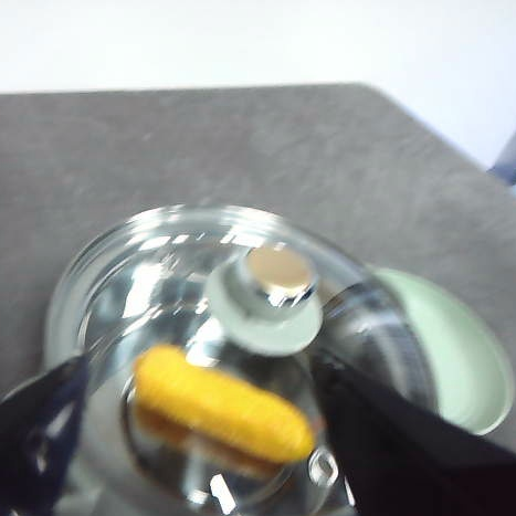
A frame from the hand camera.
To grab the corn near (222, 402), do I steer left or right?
Right.

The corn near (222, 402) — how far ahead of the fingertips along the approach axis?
0.164 m.

